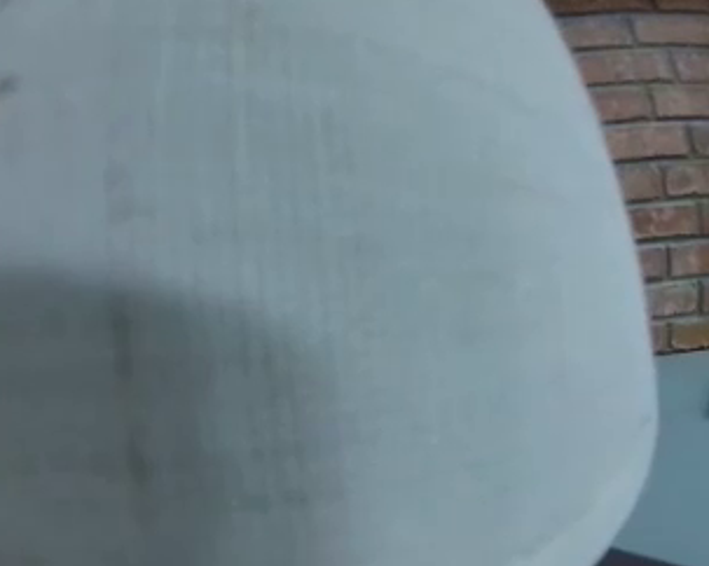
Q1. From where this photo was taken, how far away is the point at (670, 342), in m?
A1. 0.458 m.

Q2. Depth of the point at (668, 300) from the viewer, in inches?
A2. 17.9 in.

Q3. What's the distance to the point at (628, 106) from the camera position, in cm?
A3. 43.8 cm.

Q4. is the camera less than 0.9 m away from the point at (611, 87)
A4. Yes.

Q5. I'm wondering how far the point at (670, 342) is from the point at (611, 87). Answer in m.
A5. 0.399 m.

